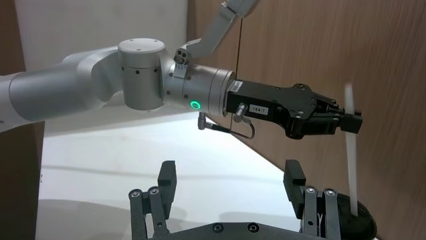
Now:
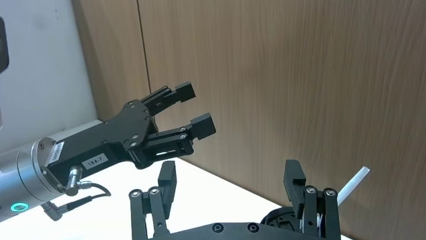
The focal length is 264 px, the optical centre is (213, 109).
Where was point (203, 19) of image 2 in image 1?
[299, 19]
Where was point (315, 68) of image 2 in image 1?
[400, 74]
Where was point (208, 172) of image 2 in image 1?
[271, 163]
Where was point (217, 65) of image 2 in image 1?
[302, 62]
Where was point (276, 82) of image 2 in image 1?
[356, 84]
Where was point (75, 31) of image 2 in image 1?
[185, 22]
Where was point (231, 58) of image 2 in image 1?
[317, 57]
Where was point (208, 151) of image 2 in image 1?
[275, 142]
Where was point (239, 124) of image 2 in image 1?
hidden
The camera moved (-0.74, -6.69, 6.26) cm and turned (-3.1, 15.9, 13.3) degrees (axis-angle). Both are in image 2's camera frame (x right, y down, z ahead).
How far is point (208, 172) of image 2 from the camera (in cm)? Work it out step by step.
Match in image 1: (271, 163)
Lens distortion: small
Without the rotation = (271, 163) rotated by (3.1, -15.9, -13.3) degrees = (206, 141)
Shift in y = 141 - 172 = -31 px
Pixels from centre = 141 - 109 = 32 px
Depth = (focal length × move down - pixels from centre × move ahead) / shift = (264 × (-6.69) - 32 × 6.26) / (-31) = (-1766.16 - 200.32) / (-31) = -1966.48 / (-31) = 63.4 cm
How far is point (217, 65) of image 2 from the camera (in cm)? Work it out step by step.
Match in image 1: (302, 62)
Lens distortion: small
Without the rotation = (302, 62) rotated by (3.1, -15.9, -13.3) degrees = (213, 39)
Shift in y = 39 - 65 = -26 px
Pixels from centre = 39 - 109 = -70 px
Depth = (focal length × move down - pixels from centre × move ahead) / shift = (264 × (-6.69) - (-70) × 6.26) / (-26) = (-1766.16 - (-438.2)) / (-26) = -1327.96 / (-26) = 51.1 cm
